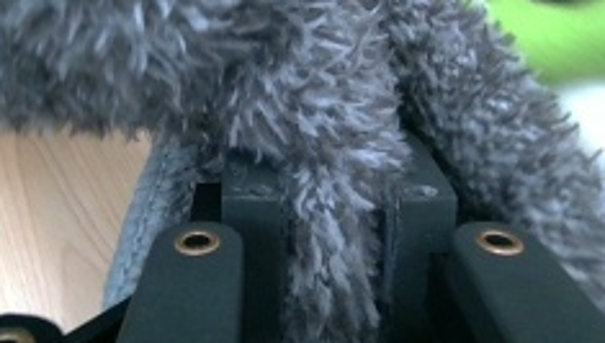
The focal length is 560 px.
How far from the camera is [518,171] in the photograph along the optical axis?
8.8cm

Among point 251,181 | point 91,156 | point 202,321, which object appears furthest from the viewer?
point 91,156

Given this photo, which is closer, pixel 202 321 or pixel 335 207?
pixel 202 321

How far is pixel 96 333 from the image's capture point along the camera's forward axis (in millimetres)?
65

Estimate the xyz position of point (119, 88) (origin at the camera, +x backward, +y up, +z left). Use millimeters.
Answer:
(-79, 12, 27)

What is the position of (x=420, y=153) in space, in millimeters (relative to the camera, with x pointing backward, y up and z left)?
(-89, 3, -18)

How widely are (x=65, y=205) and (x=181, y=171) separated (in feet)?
0.485

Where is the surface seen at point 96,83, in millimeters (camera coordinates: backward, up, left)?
(-79, 13, 30)

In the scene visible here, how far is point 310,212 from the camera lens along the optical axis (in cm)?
8.1

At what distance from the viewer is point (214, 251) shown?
0.229ft

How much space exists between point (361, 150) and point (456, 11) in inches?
1.17

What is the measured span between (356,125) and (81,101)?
41mm

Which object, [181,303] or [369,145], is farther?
[369,145]

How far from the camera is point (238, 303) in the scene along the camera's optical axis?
0.061m

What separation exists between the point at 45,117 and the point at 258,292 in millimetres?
41

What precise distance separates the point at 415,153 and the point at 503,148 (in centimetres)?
1.3

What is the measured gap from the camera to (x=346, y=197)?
3.19 inches

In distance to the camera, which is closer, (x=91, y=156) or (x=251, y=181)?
(x=251, y=181)

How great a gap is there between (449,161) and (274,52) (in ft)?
0.109

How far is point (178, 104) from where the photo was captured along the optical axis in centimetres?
8.3

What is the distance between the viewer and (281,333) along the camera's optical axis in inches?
3.21

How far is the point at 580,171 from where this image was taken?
89 mm

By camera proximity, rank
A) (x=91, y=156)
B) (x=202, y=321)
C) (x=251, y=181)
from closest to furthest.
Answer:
1. (x=202, y=321)
2. (x=251, y=181)
3. (x=91, y=156)
